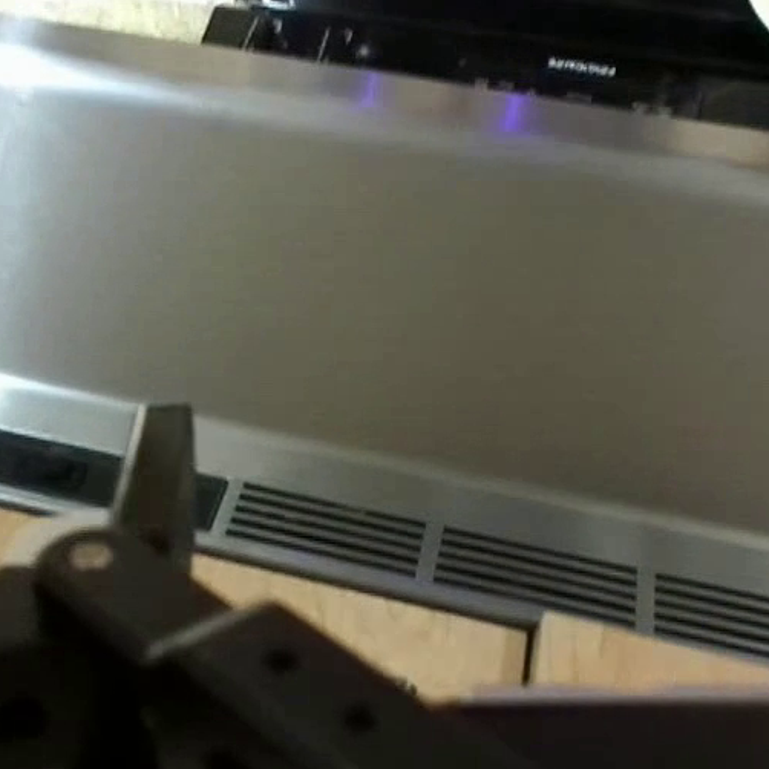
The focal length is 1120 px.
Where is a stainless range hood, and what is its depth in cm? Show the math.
Location: (500, 307)
Edges: (466, 609), (545, 101)
Span in pixels = √((545 − 466)² + (609 − 101)²) = 514 px
Real span ≈ 21.3 cm
Depth = focal length × real span ÷ span in pixels = 1120 × 21.3 ÷ 514 = 46.4 cm
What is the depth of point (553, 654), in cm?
44.6
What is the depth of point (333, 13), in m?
1.181
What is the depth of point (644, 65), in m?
1.120
